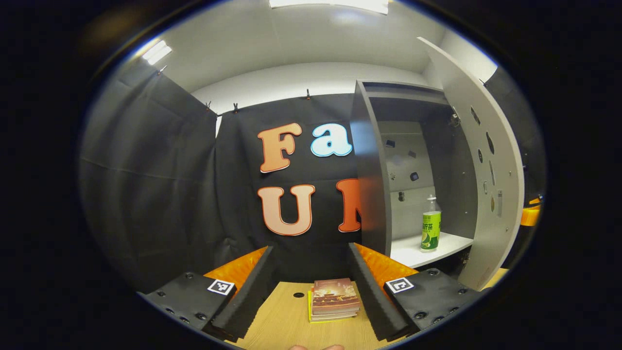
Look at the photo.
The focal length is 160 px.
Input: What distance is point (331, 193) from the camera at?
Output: 761 millimeters
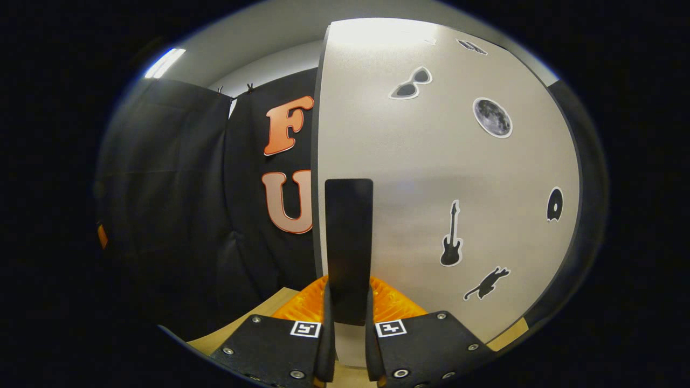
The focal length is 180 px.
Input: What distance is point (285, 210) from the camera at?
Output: 667 millimeters
